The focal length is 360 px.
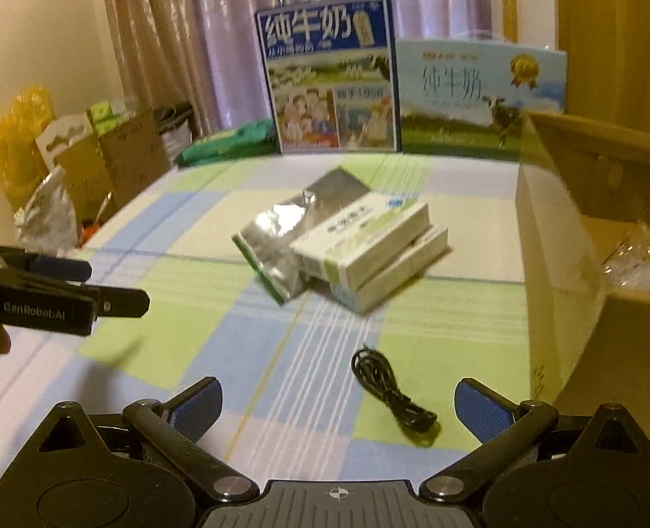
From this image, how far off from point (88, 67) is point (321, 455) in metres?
2.150

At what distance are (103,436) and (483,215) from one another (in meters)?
0.431

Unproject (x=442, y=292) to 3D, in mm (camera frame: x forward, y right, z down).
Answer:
(314, 106, 24)

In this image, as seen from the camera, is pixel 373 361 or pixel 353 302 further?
pixel 353 302

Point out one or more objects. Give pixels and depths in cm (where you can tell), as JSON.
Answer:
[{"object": "crumpled silver foil pouch", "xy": [281, 244], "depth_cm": 34.1}, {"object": "white-and-green medicine box", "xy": [363, 239], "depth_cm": 30.3}, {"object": "coiled black cable", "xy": [387, 390]}, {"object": "open cardboard box", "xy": [630, 346], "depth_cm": 11.5}]

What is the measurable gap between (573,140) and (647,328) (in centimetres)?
32.7

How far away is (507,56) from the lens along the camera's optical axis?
16.97 inches

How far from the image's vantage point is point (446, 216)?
417mm

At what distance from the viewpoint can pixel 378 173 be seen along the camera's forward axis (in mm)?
534

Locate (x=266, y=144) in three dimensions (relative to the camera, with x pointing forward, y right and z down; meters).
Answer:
(0.656, -0.110, -0.226)

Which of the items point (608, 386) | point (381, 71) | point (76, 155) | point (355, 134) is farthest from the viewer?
point (76, 155)

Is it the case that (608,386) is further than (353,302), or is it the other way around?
(353,302)

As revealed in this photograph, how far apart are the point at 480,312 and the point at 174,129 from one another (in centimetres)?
154.1

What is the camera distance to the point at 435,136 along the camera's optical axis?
552 mm

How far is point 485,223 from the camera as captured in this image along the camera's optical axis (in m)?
0.394

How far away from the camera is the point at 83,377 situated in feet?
0.913

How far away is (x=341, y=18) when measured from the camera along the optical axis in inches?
18.69

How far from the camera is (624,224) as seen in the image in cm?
35.5
